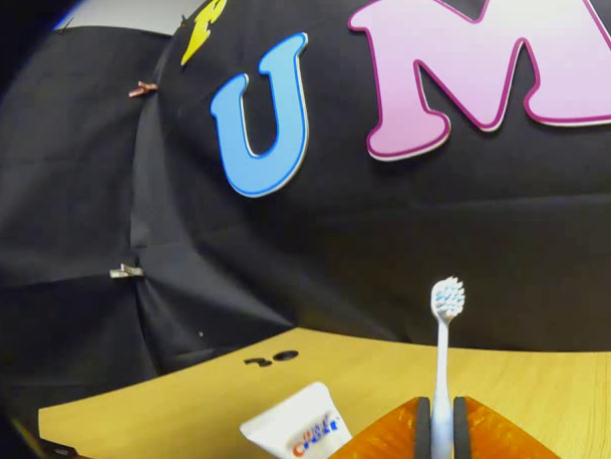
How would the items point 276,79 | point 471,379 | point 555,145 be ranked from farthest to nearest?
point 276,79, point 471,379, point 555,145

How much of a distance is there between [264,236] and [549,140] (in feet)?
1.75

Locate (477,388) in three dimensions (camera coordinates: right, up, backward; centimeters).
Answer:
(19.0, -22.1, -30.4)

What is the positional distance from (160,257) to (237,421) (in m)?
0.61

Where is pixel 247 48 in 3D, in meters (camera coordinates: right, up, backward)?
(-0.176, 0.436, -0.605)

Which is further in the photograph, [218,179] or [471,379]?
[218,179]

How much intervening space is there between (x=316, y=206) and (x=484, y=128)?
298 millimetres

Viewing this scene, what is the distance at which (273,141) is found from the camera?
22.00 inches

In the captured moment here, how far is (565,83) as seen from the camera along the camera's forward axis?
22.5 cm

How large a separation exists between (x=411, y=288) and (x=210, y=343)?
62.7 centimetres

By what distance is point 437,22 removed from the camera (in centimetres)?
31.3

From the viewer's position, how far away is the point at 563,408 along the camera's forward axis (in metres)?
0.19

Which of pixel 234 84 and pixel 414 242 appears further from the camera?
pixel 234 84

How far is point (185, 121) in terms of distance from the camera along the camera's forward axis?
2.503 feet

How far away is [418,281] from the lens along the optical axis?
17.35 inches

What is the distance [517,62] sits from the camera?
0.26 m

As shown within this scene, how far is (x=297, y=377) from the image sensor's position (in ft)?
1.59
